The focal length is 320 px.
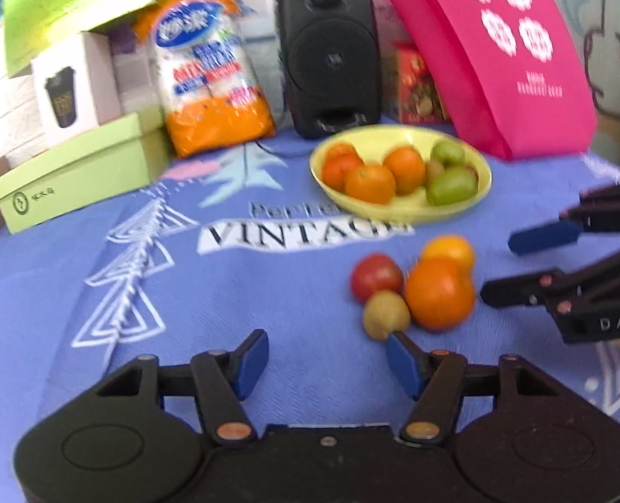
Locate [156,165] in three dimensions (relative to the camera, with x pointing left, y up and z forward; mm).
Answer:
(221, 124, 414)

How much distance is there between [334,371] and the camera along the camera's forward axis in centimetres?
17.2

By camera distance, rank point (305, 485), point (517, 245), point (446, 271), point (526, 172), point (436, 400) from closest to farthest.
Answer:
point (305, 485), point (436, 400), point (446, 271), point (517, 245), point (526, 172)

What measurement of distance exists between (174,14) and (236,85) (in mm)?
162

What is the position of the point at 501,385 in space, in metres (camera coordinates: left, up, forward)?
(-0.051, -0.035, 0.069)

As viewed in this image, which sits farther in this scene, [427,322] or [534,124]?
[534,124]

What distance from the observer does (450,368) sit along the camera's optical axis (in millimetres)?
84

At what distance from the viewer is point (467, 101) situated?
1.219ft

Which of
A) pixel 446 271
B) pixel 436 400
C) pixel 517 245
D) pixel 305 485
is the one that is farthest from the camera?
pixel 517 245

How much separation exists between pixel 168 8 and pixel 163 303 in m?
0.439

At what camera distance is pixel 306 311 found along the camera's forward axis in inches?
8.27

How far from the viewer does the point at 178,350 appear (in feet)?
0.623

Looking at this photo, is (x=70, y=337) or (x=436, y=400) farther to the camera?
(x=70, y=337)

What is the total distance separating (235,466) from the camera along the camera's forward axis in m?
0.050

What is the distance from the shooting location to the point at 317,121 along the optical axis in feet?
1.468

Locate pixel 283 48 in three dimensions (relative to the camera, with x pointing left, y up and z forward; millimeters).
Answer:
(40, 284, 387)

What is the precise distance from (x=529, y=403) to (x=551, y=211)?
1.056 feet

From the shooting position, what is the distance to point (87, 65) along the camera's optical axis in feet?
1.088

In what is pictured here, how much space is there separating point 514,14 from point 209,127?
1.802 feet

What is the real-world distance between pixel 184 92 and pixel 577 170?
1.995 feet

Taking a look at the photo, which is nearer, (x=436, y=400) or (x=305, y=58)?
(x=436, y=400)

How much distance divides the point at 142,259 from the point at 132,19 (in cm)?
41.6

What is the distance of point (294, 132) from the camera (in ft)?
1.650
